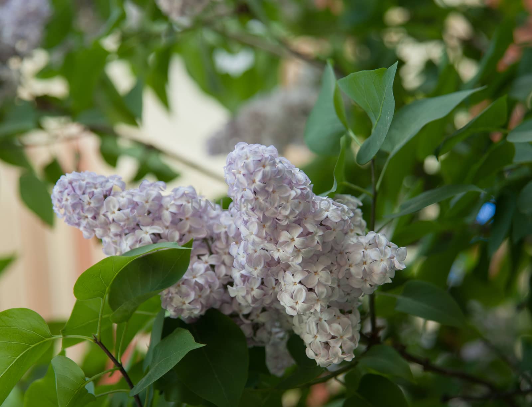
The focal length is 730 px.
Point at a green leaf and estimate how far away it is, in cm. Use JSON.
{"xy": [110, 270], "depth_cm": 42.5}
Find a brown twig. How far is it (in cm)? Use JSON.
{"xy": [444, 370], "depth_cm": 57.0}
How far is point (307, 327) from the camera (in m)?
0.427
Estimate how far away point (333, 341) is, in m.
0.416
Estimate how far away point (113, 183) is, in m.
0.452
